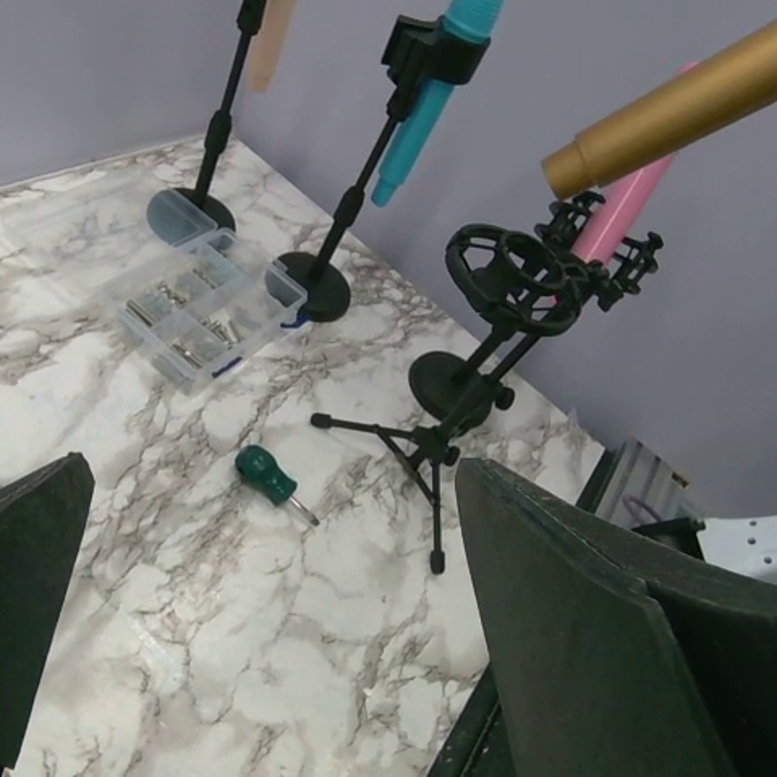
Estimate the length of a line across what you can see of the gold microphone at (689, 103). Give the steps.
Actual size ≈ 3.1 cm
Endpoints: (674, 77), (707, 135)
Size in the image = √((707 − 674)² + (135 − 77)²) = 67 px
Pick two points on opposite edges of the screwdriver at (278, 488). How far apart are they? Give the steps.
Actual size ≈ 9.8 cm
Endpoints: (241, 451), (315, 525)
Size in the image = √((315 − 241)² + (525 − 451)²) = 105 px
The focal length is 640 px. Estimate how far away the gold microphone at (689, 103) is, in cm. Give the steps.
Distance from the camera = focal length × actual size ÷ size in the image = 640 × 3.1 ÷ 67 = 29.6 cm
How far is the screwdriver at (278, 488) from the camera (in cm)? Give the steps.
Distance from the camera = focal length × actual size ÷ size in the image = 640 × 9.8 ÷ 105 = 59.7 cm
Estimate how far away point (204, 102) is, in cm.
89.1
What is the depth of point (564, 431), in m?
0.816
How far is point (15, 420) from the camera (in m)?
0.541
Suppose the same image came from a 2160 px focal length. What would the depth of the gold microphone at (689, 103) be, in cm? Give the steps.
Distance from the camera = focal length × actual size ÷ size in the image = 2160 × 3.1 ÷ 67 = 99.9 cm
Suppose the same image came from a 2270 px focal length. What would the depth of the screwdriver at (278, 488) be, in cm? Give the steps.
Distance from the camera = focal length × actual size ÷ size in the image = 2270 × 9.8 ÷ 105 = 211.9 cm
